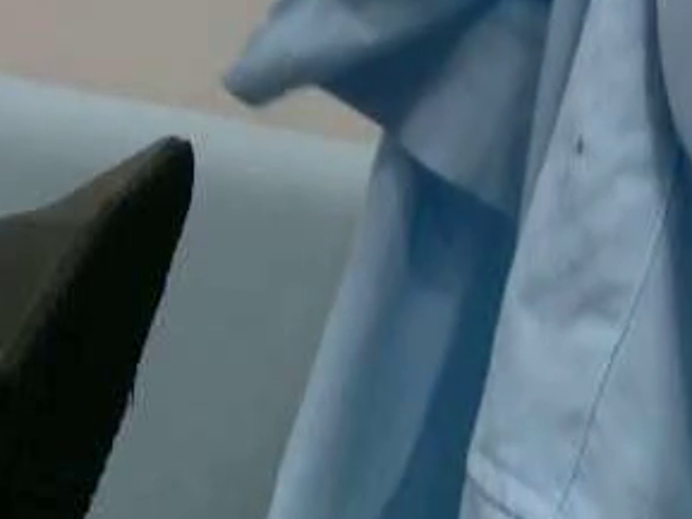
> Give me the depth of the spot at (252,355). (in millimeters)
It's roughly 592 mm from the lens.
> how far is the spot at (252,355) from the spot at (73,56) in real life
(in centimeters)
The distance is about 22.5 cm.
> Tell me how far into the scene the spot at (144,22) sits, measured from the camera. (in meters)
The camera is 0.629 m from the spot at (144,22).
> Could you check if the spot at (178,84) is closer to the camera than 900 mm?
yes
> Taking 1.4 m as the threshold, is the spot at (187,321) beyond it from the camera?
no
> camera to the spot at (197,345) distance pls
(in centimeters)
Somewhere near 58.4 cm.
